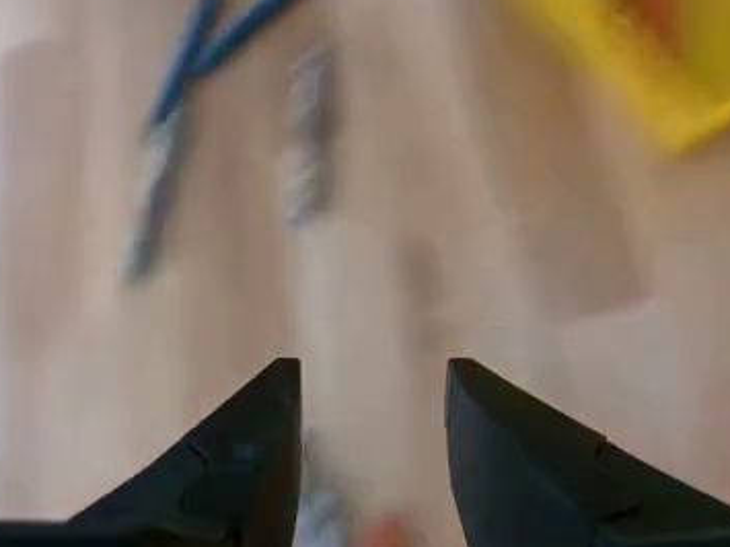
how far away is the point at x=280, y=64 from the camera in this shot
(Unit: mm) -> 313 mm
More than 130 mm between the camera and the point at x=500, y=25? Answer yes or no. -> yes
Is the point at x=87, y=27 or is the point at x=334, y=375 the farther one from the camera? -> the point at x=87, y=27
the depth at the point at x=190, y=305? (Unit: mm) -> 290 mm
